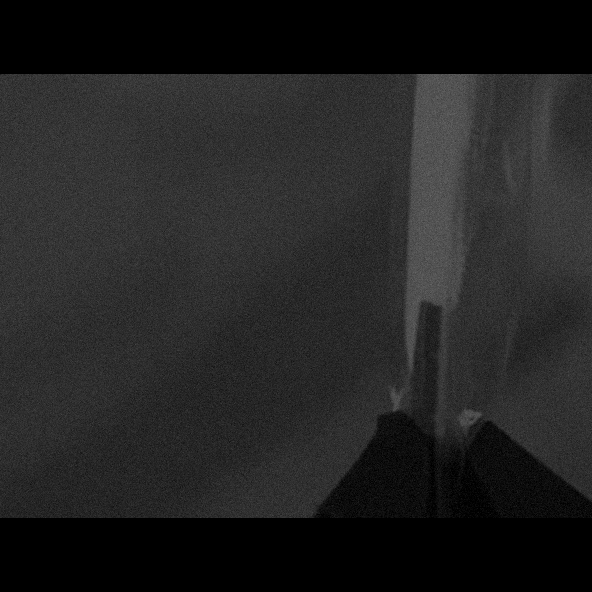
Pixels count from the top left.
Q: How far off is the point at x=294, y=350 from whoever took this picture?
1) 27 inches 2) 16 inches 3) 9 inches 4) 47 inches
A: 3
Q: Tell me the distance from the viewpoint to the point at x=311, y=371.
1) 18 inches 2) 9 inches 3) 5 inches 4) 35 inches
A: 2
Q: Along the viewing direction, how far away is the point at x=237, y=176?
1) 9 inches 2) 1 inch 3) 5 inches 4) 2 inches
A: 1
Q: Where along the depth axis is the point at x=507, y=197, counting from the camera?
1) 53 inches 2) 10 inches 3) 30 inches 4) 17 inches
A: 2
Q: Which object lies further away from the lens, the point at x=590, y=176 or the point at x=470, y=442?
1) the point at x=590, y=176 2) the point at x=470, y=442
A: 1
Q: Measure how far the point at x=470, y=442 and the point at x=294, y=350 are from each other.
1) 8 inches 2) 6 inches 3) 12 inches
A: 2
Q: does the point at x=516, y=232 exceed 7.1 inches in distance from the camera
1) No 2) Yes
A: 2
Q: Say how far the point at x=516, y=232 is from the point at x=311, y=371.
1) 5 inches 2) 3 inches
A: 2
